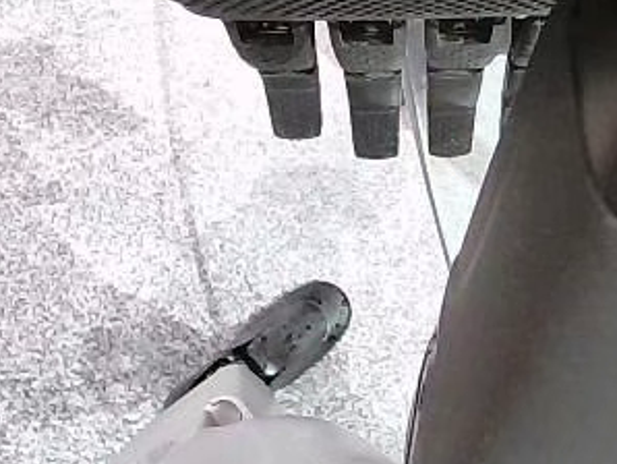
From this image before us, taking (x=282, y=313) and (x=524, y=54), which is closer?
(x=524, y=54)

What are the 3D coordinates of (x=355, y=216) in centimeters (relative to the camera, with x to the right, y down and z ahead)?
(4.6, -1.5, 62.1)

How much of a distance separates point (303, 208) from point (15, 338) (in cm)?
26.5

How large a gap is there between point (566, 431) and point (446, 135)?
0.354ft

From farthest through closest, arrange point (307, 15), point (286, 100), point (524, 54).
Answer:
point (286, 100)
point (524, 54)
point (307, 15)

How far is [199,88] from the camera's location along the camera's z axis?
0.633 metres

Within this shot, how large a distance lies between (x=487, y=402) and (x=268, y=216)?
54.3cm

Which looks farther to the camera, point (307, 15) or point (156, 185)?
point (156, 185)

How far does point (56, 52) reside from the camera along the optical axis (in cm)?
62.3

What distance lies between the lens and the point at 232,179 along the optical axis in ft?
2.030

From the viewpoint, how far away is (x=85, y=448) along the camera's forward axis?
56.5cm

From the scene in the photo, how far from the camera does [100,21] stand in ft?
2.071

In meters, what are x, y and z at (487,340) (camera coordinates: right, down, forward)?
(0.021, 0.013, 0.072)

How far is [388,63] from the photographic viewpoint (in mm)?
142

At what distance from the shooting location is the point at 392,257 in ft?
2.024

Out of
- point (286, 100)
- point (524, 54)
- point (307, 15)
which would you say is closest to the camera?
point (307, 15)

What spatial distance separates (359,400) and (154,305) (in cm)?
20.4

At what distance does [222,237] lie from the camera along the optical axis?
0.607m

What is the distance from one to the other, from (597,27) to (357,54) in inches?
3.59

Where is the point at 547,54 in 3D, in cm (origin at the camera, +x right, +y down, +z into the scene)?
(2.3, -1.7, 5.8)

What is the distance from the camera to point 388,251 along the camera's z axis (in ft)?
2.027

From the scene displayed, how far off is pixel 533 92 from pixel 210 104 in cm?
59.4

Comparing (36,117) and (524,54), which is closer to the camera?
(524,54)
